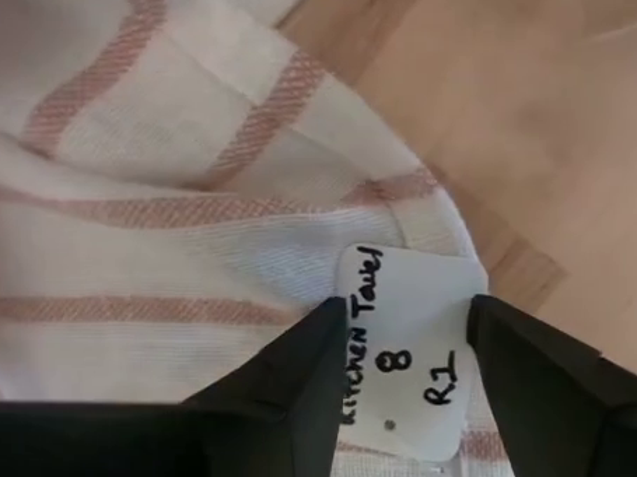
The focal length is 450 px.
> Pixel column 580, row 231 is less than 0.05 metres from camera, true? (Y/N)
N
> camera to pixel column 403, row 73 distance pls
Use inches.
3.7 inches
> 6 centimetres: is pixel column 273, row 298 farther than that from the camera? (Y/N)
Y
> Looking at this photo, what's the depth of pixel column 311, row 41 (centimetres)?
9.5 centimetres
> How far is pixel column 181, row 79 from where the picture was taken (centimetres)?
10.1 centimetres
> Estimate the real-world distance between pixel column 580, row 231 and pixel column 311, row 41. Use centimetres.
6.9 centimetres
